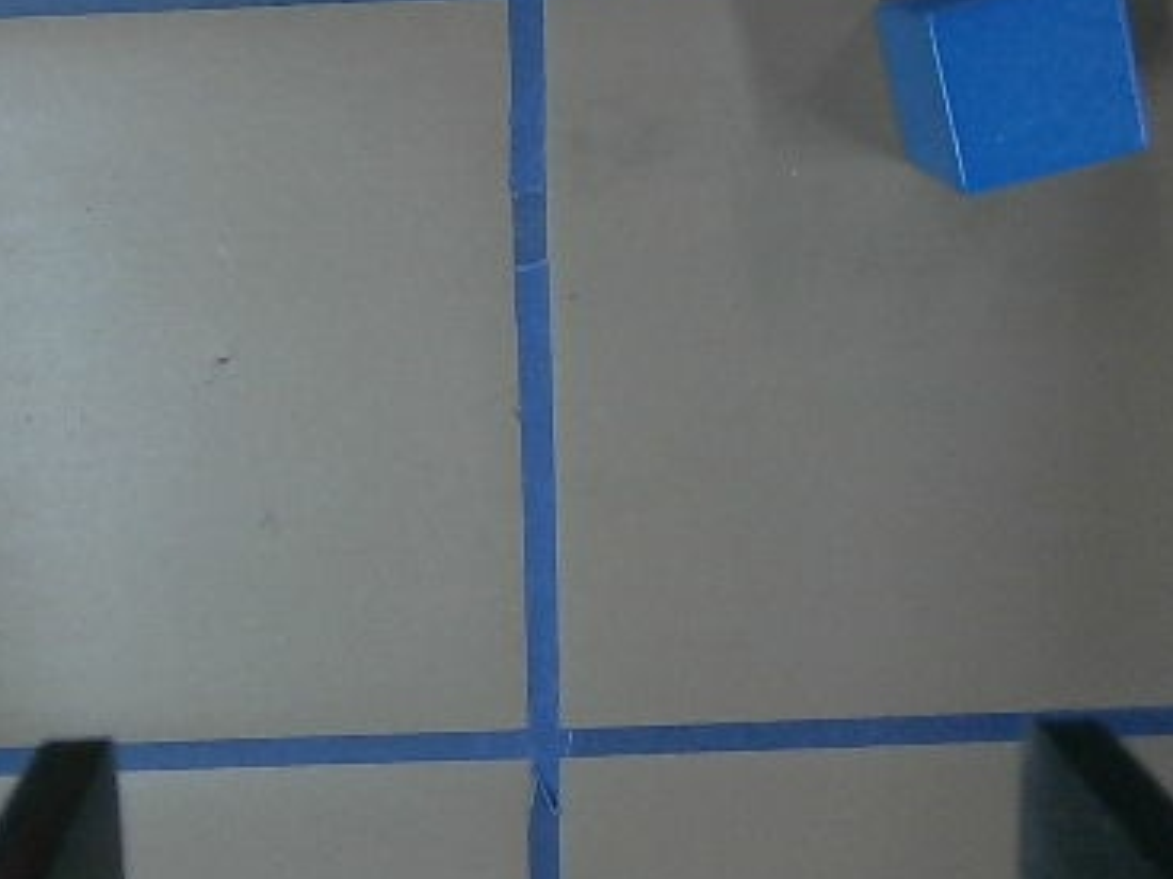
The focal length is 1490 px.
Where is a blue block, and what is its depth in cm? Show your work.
Position in the image: (1008, 65)
Edge pixels: (897, 103), (1130, 46)
Size in pixels = √((1130 - 897)² + (103 - 46)²) = 240 px
Physical size ≈ 6.0 cm
Depth = focal length · physical size / size in pixels = 1490 · 6.0 / 240 = 37.2 cm
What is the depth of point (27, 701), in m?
0.47
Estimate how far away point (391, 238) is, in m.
0.43
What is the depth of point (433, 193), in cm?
43.2
